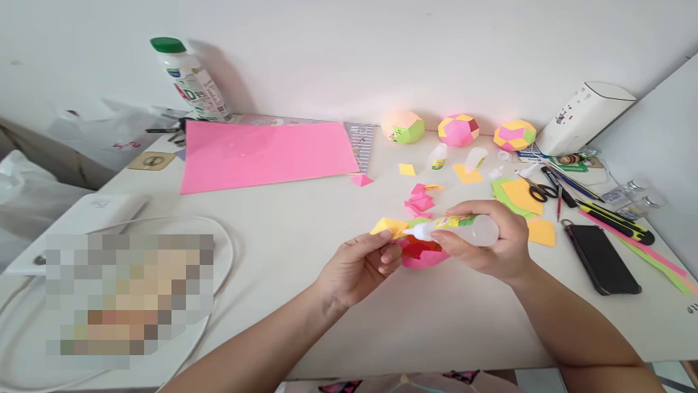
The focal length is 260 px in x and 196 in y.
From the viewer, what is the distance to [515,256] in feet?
0.643

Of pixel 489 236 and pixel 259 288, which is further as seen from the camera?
pixel 259 288

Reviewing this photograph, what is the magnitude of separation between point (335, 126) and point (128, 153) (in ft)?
1.575

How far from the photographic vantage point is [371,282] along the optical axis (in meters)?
0.307

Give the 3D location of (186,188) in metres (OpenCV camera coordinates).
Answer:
(-0.268, -0.021, 0.538)

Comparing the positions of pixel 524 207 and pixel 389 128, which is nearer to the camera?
pixel 524 207

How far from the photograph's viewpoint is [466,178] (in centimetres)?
49.7

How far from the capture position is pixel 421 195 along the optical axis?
46.9 centimetres

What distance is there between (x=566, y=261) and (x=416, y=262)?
10.81 inches

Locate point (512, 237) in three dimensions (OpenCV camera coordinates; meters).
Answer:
(0.133, 0.047, 0.189)

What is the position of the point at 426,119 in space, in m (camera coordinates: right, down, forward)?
(0.183, -0.249, 0.588)

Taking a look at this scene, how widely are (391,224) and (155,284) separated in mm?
328

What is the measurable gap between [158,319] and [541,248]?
0.567 metres

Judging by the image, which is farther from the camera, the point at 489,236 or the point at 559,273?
the point at 559,273

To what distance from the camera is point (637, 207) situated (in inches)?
15.48

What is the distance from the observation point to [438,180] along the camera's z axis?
0.495 m

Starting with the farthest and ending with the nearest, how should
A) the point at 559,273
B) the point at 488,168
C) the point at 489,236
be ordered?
the point at 488,168 → the point at 559,273 → the point at 489,236

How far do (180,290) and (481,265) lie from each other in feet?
1.338

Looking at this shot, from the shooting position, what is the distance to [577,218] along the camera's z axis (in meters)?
0.409

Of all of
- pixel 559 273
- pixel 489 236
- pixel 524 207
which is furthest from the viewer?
pixel 524 207

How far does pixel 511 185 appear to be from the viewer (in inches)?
18.73

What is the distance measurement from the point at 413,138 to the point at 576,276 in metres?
0.453

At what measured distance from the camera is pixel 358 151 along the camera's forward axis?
56.4 cm
